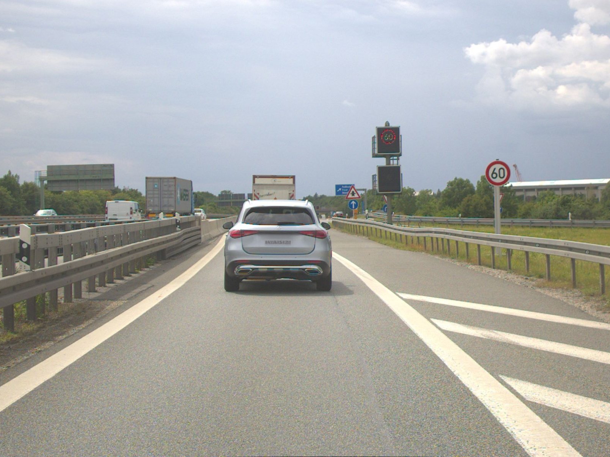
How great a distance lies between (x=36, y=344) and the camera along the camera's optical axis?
1503 cm

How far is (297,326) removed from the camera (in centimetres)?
1691

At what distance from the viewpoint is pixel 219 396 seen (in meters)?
10.5

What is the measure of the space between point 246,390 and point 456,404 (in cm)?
184

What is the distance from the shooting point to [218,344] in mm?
14730

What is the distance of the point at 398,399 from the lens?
10.3 metres

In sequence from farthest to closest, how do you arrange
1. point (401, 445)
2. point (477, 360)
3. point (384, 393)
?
point (477, 360)
point (384, 393)
point (401, 445)

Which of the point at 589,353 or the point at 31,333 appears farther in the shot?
the point at 31,333

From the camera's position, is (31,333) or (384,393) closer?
(384,393)

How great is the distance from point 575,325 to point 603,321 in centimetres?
90

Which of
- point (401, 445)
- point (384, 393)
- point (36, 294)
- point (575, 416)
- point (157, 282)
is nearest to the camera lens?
point (401, 445)

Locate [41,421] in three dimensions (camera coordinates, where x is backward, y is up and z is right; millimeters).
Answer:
(-9279, -1361, -1866)

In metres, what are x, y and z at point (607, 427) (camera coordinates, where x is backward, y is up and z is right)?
(-9.11, -1.38, 2.12)

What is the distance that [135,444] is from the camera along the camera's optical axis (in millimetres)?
8371

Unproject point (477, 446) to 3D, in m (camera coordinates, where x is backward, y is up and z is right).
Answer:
(-8.27, -1.38, 1.09)

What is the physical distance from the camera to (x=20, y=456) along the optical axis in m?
8.12

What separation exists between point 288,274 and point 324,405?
11.4 m

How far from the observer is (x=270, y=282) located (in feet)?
71.1

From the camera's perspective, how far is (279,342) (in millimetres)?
14803

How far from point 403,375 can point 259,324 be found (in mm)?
5468

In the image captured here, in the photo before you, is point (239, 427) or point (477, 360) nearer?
point (239, 427)

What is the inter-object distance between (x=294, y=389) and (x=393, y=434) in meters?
2.25

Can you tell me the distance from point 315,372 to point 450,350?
2.40 meters
